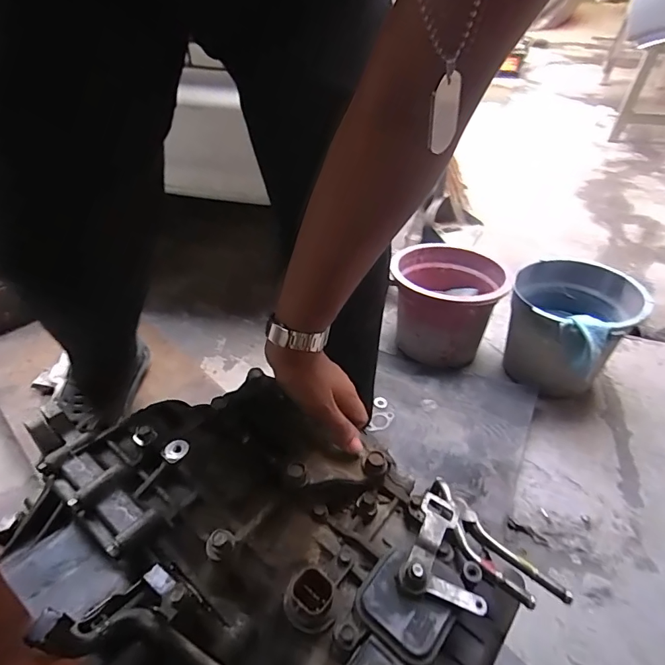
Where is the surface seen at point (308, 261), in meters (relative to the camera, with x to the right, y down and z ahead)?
(-0.022, -0.065, 0.399)

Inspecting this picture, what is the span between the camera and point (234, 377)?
1057 millimetres

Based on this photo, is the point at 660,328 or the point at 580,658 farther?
the point at 660,328

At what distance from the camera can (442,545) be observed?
0.346 metres

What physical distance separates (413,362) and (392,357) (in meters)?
0.052

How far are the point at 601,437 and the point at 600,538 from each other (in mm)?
221

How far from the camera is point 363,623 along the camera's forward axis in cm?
31.1

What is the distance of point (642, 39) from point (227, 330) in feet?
6.339

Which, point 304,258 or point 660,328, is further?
point 660,328

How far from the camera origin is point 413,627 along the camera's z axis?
30.2cm

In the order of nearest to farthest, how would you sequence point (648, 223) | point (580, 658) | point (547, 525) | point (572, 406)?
point (580, 658), point (547, 525), point (572, 406), point (648, 223)

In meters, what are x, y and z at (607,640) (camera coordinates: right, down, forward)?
(0.403, 0.452, 0.636)

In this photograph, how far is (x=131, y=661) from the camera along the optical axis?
286 mm

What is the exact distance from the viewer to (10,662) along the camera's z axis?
252mm

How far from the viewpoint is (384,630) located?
0.996ft

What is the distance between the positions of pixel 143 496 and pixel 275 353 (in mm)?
173

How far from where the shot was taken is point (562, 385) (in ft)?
3.322

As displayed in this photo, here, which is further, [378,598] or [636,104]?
[636,104]

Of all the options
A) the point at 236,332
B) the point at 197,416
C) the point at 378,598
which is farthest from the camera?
the point at 236,332

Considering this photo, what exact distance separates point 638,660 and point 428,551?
0.563 meters

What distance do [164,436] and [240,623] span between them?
0.191m

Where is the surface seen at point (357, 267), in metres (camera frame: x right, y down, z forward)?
(0.022, -0.057, 0.382)

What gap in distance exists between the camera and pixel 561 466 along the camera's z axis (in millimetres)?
834
